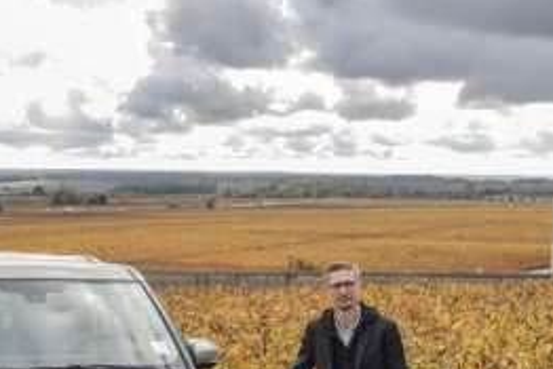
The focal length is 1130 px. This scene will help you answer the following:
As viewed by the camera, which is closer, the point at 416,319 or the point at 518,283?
the point at 416,319

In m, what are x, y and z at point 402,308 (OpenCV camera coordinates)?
(2.42, 2.42, 21.85)

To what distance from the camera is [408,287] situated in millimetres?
31941

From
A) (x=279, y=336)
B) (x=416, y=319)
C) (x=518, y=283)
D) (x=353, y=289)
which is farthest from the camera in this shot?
(x=518, y=283)

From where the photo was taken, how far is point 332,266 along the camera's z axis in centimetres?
669

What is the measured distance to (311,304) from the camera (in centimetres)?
2298

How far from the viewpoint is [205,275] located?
145 ft

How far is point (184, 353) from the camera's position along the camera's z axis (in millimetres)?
7285

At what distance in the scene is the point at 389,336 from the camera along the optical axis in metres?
6.57

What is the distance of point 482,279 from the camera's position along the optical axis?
153ft

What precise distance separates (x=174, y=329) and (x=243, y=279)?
3649cm

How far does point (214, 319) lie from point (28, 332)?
12062 mm

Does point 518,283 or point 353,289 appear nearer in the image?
point 353,289

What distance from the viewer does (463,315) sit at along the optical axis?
19963mm

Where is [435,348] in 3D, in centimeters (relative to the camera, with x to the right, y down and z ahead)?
(195, 203, 1387)

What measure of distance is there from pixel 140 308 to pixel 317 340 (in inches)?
55.6

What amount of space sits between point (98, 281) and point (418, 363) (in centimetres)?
623

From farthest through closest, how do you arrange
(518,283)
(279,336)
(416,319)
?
(518,283) → (416,319) → (279,336)

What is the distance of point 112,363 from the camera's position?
6.98 metres

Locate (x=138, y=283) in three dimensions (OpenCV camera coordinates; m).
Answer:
(-0.96, 0.69, 7.73)

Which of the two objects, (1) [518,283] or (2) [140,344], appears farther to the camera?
(1) [518,283]

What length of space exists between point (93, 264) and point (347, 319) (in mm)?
2131

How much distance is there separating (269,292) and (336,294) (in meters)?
22.8
